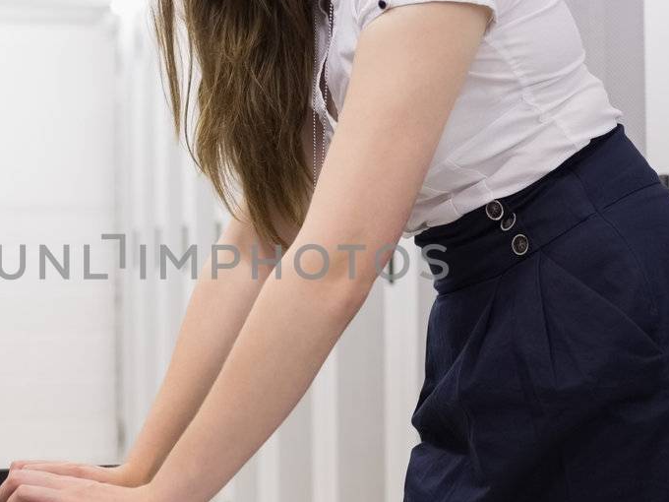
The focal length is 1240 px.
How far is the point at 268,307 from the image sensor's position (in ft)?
3.42

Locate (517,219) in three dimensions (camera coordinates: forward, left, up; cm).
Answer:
(113, -16, 3)

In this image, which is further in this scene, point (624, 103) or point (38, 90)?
point (38, 90)

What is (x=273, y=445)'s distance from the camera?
3951mm

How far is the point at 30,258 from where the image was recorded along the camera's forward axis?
7881 mm

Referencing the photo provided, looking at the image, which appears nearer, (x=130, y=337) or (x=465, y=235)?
(x=465, y=235)

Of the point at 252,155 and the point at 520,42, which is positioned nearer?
the point at 520,42

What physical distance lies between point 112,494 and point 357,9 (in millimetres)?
479

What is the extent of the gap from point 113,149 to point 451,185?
22.5 feet

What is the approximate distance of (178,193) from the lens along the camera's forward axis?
17.7 ft

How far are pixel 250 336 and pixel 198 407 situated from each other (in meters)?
0.33

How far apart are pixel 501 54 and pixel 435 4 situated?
0.10 meters

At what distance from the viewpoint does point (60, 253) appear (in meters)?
7.96

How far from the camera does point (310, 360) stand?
1.05 m

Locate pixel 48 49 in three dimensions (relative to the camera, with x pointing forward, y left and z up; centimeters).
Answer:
(777, 182, 129)

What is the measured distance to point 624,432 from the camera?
1100 mm

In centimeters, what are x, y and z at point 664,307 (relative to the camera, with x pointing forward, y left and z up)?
(110, -28, -5)

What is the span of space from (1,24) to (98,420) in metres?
2.60

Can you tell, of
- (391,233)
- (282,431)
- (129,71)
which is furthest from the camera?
(129,71)

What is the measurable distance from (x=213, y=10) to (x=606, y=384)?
1.99 feet

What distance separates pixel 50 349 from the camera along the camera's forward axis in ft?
25.2

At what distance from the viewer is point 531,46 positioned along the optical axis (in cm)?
113

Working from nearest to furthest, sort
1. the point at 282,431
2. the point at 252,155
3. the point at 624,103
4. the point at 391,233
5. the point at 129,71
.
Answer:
the point at 391,233, the point at 252,155, the point at 624,103, the point at 282,431, the point at 129,71
